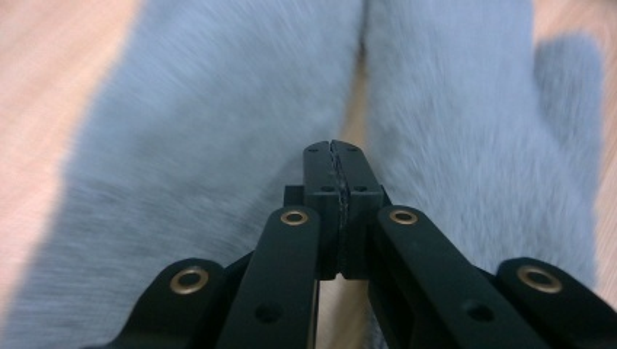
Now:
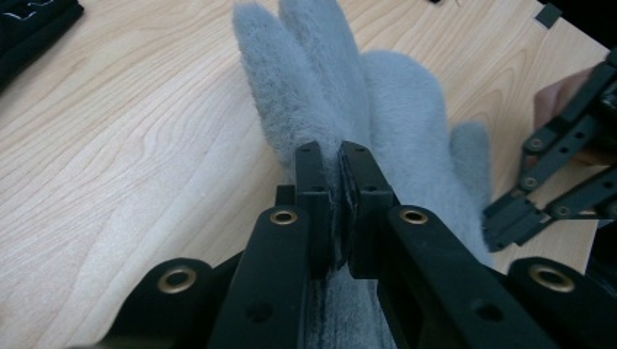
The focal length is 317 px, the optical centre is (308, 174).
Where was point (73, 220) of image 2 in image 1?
[26, 221]
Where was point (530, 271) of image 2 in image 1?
on the gripper
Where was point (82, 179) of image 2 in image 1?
[34, 164]
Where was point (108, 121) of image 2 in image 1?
[63, 81]
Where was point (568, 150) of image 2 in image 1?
moved
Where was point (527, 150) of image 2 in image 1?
moved
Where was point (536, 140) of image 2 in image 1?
moved
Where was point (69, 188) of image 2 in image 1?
[17, 177]
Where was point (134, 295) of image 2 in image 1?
on the gripper
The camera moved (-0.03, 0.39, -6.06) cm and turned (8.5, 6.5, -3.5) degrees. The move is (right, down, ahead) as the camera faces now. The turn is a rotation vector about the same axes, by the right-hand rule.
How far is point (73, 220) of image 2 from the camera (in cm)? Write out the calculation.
Match in image 1: (26, 221)
Lens distortion: small
Without the rotation = (26, 221) rotated by (-8.5, -6.5, 3.5) degrees = (-62, 258)
Shift in x = -62 - 73 = -135 px
Pixels from centre = -62 - 308 = -370 px
Depth = (focal length * move right - pixels from centre * move ahead) / shift = (317 * (-0.03) - (-370) * (-6.06)) / (-135) = (-9.51 - 2242.2) / (-135) = -2251.71 / (-135) = 16.7 cm
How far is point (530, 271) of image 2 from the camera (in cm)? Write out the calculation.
Match in image 1: it moves with the camera, so can't triangulate
Depth ≈ 6.0 cm
